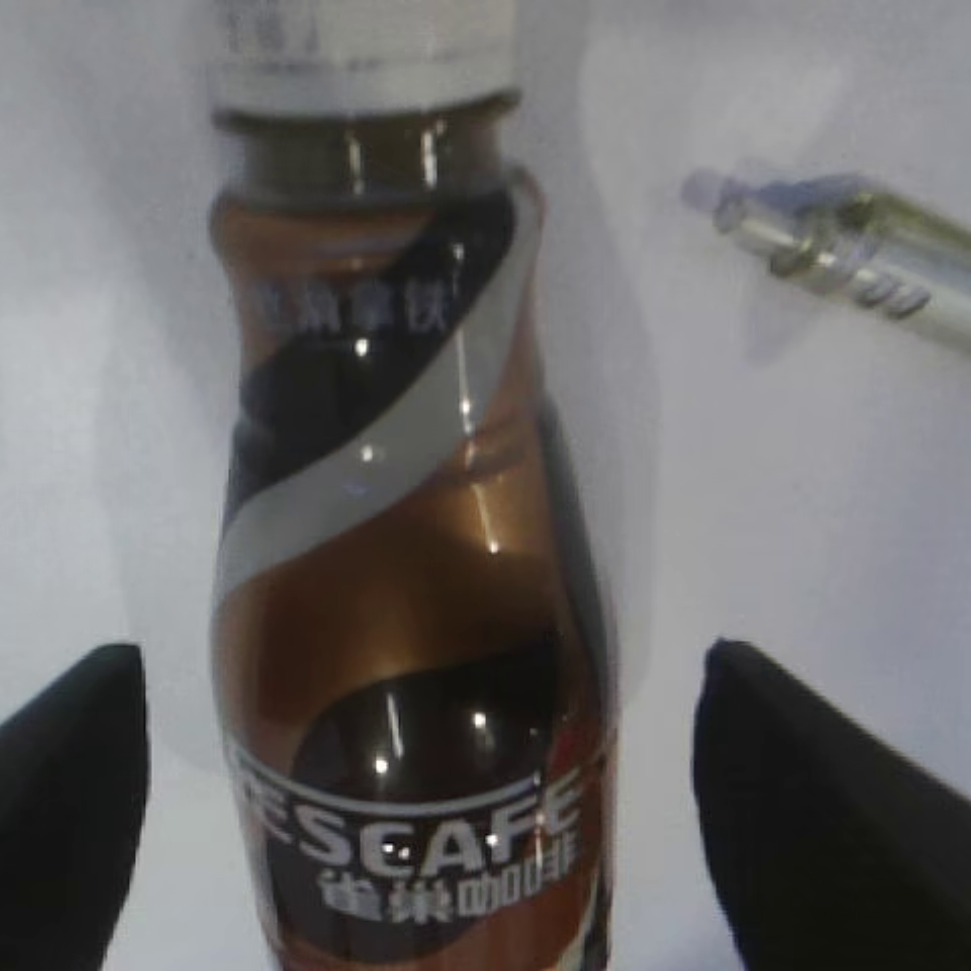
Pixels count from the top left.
Right now, the white cap at [367, 49] is 75 millimetres from the gripper tips.
